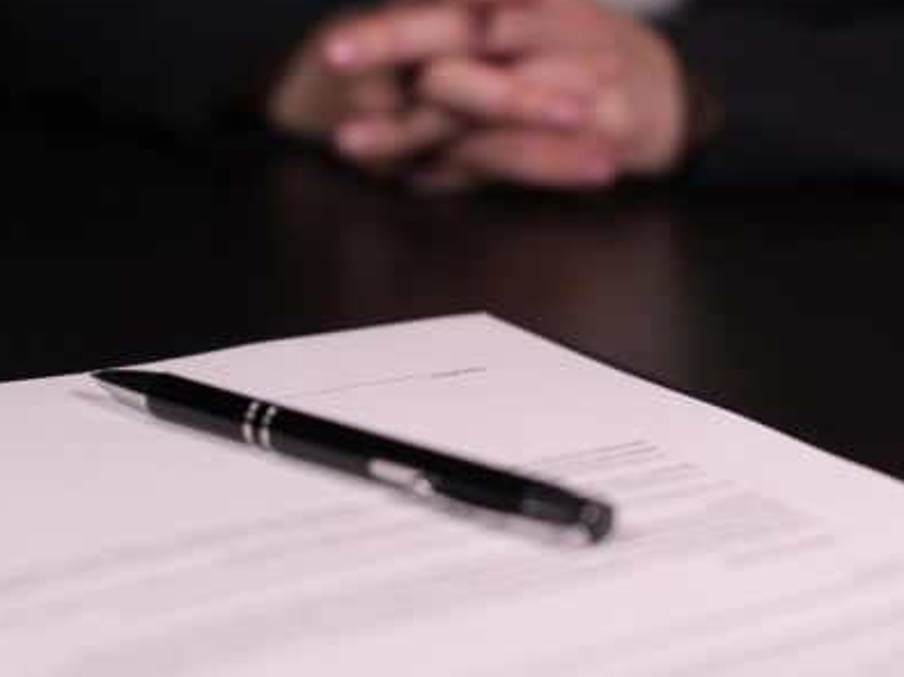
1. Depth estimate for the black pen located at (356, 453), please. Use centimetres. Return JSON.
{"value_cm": 55.7}
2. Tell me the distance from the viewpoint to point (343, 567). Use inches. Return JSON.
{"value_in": 20.6}
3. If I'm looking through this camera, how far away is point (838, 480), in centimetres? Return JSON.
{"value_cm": 56.2}
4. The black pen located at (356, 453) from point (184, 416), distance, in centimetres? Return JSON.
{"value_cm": 5.3}
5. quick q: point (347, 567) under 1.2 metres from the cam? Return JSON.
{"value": true}
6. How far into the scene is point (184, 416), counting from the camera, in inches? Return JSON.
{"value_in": 23.1}
